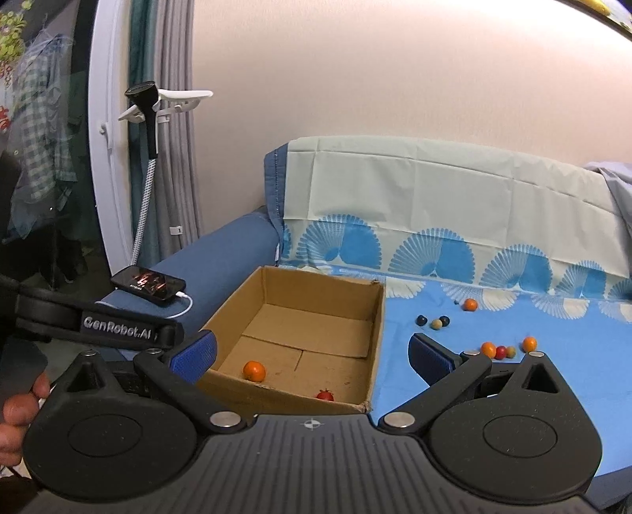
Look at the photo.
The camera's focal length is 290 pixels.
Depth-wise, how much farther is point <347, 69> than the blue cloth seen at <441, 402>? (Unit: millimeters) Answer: 800
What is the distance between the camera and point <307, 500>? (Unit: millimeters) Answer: 36
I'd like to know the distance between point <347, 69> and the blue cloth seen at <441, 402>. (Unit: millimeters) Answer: 1073
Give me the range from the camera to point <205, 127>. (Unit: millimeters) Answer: 1099
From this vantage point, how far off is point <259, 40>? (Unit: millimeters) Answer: 886
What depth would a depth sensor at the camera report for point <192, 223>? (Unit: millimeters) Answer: 1208
